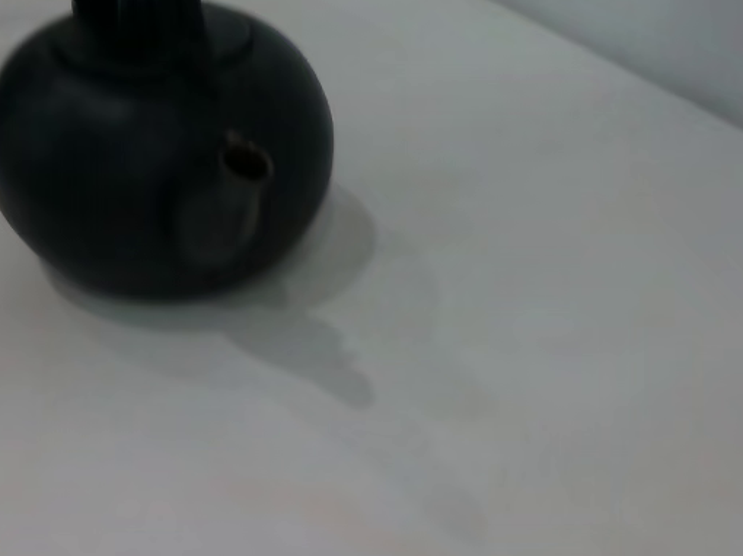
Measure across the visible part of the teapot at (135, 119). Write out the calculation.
True size ≈ 12.3 cm
Opposite edges: (13, 53), (312, 216)
Size in the image = √((312 − 13)² + (216 − 53)²) = 341 px
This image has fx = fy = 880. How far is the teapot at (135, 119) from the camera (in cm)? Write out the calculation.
Distance from the camera = focal length × true size / size in the image = 880 × 12.3 / 341 = 31.7 cm
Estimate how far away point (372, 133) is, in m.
0.451
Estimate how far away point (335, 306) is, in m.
0.340
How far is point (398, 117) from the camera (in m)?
0.464
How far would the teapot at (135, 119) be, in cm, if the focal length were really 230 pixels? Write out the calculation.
Distance from the camera = focal length × true size / size in the image = 230 × 12.3 / 341 = 8.3 cm
